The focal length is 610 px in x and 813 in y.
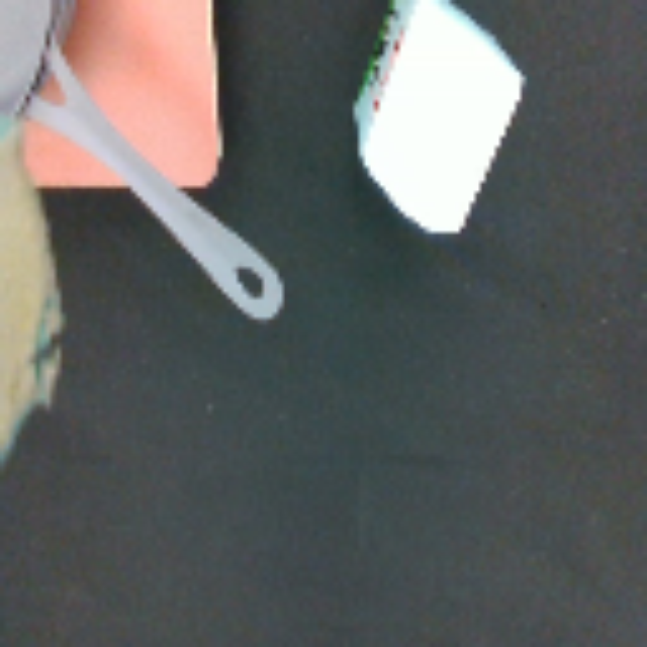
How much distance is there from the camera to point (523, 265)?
30.1 cm

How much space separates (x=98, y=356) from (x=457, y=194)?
18.5cm

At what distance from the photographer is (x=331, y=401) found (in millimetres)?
322

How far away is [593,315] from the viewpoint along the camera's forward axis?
31.1 centimetres

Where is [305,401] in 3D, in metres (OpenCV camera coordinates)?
(-0.009, 0.029, 0.322)

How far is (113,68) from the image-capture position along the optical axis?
23.5 cm

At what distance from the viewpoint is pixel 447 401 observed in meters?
0.324

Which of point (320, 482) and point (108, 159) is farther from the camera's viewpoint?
point (320, 482)

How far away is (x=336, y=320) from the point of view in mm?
307

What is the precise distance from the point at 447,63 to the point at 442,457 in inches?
6.51

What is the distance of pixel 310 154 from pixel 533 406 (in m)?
0.155

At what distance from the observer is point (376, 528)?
0.349m

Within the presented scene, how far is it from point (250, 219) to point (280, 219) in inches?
0.56

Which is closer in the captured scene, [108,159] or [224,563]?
[108,159]

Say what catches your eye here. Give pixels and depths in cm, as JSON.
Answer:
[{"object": "carton", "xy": [442, 113], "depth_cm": 23.6}, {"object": "grey handle", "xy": [159, 194], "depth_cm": 21.1}]

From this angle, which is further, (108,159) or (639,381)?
(639,381)

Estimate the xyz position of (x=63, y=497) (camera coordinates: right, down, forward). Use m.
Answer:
(-0.141, 0.069, 0.336)

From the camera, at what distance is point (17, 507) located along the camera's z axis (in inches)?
13.28
